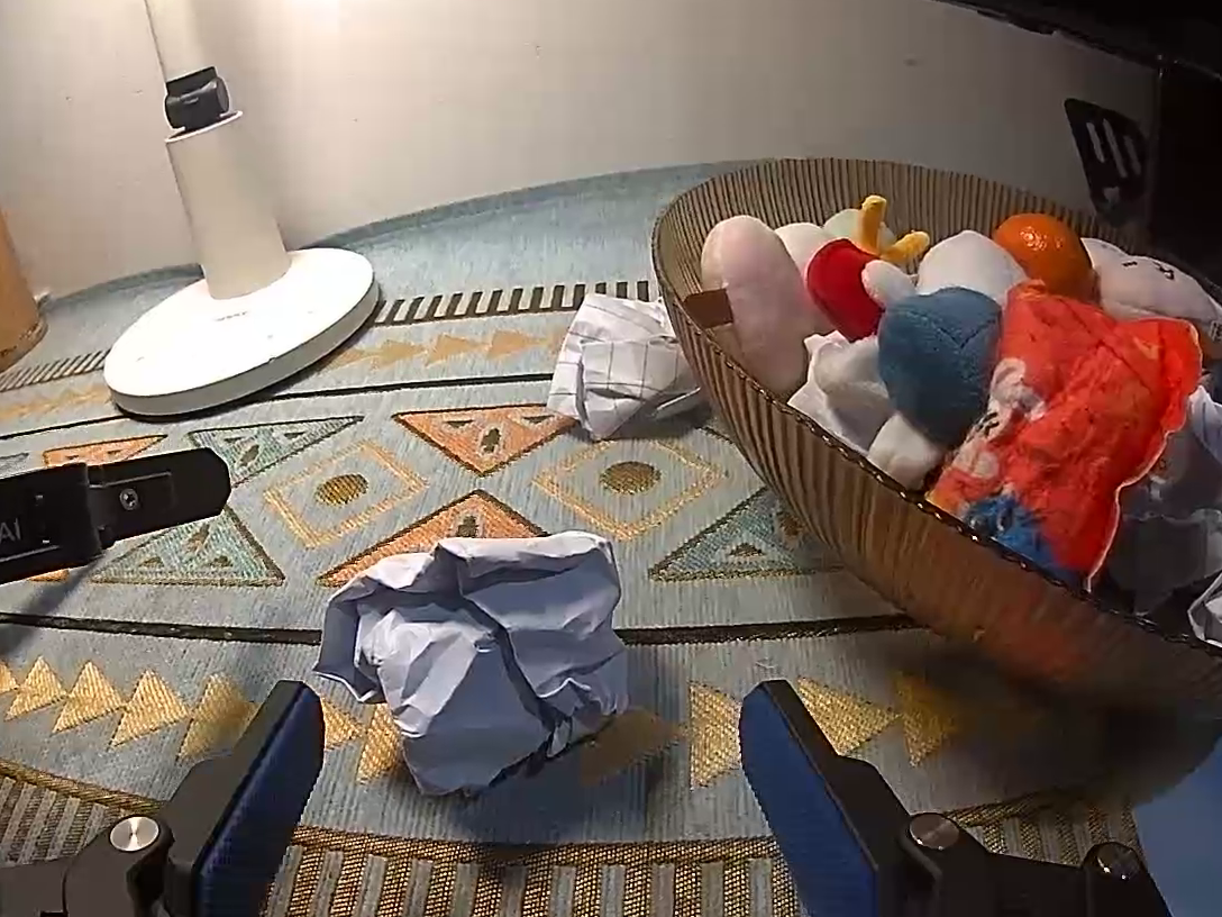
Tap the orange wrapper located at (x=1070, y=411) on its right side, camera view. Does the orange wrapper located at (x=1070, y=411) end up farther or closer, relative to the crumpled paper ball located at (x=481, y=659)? Closer
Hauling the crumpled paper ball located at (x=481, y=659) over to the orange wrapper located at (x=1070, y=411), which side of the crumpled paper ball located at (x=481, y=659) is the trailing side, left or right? Left
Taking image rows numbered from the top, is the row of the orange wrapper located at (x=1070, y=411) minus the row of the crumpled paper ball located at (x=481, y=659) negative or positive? Negative
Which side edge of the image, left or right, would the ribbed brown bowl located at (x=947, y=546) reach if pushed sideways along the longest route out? Left
